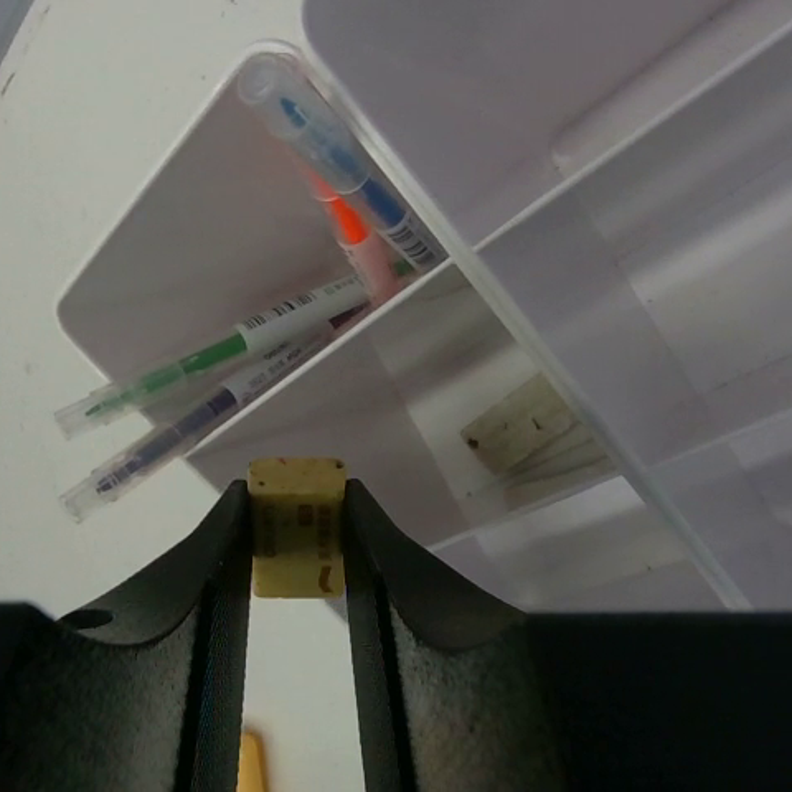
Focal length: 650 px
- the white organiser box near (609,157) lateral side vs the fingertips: right
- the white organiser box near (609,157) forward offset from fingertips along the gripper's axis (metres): 0.011
